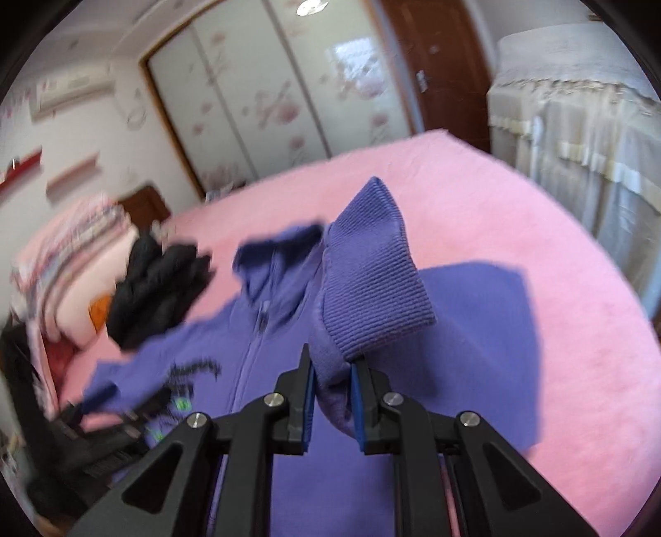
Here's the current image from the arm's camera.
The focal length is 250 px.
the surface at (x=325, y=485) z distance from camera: 178 millimetres
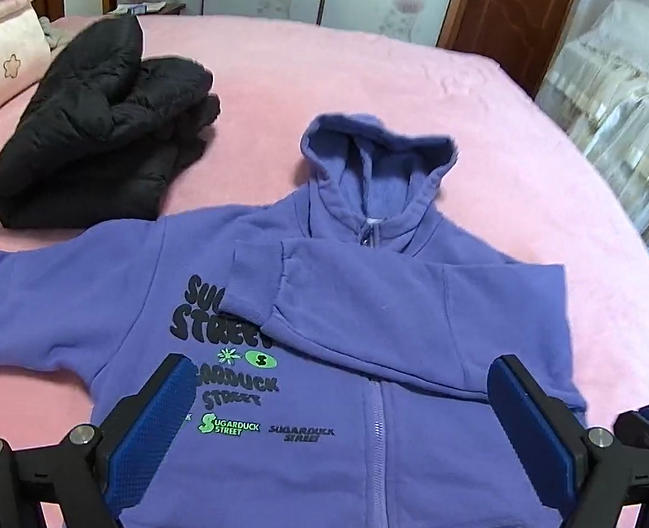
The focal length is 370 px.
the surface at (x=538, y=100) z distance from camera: 1582 millimetres
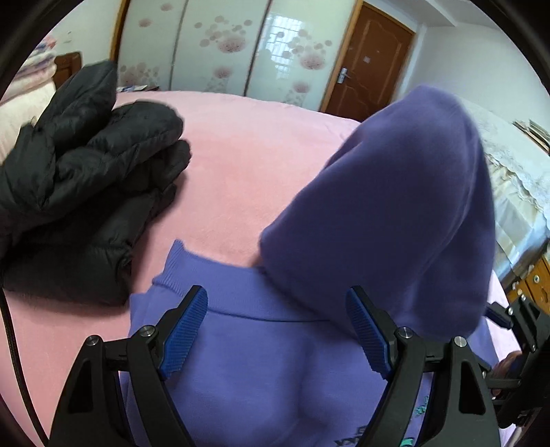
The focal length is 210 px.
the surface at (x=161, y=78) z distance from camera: 1275 millimetres
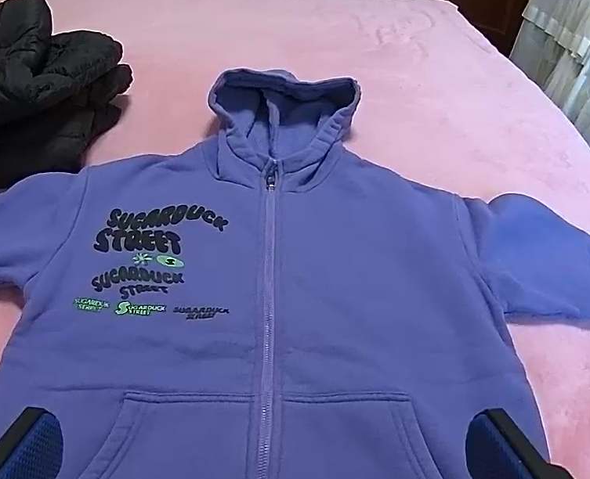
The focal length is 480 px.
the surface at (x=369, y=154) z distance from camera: 690 millimetres
